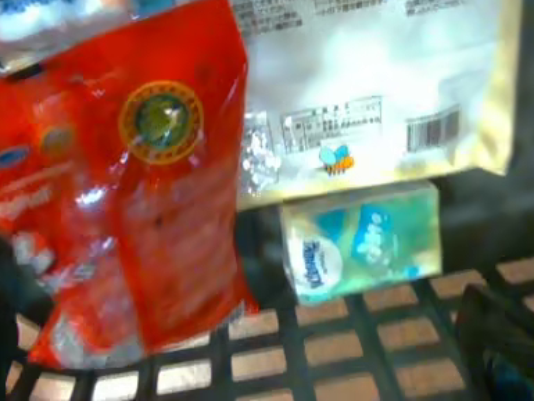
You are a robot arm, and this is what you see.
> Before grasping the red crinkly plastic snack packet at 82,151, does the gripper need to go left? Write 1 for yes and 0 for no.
1
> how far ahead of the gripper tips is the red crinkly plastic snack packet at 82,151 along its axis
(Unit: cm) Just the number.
5.2
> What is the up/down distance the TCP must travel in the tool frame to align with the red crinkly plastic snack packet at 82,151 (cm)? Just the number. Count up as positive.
1.2
